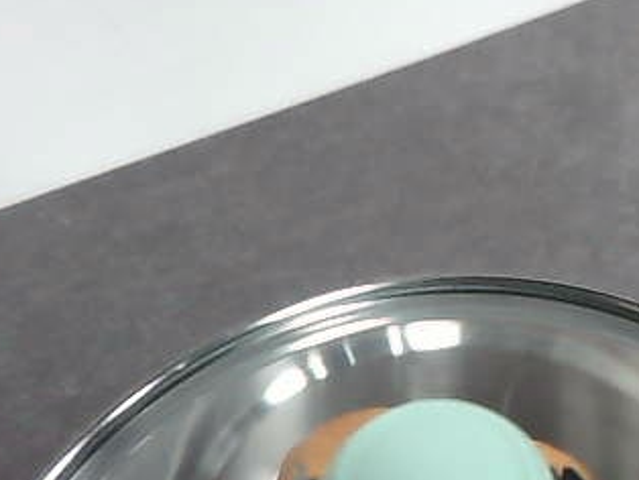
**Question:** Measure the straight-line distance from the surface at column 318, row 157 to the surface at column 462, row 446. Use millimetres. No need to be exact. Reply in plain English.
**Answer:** 520 millimeters or so.

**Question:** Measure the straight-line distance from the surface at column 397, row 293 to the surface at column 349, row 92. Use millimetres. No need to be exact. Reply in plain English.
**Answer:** 512 millimeters or so.

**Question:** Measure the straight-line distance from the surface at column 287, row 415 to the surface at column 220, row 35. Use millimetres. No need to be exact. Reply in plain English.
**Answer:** 472 millimeters or so.

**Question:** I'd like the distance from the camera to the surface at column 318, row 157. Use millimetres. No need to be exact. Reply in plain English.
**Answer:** Estimated at 627 millimeters.

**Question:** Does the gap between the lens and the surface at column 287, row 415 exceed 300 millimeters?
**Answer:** No

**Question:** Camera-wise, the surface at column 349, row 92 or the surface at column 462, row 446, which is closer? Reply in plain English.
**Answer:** Pretty sure it's the surface at column 462, row 446.

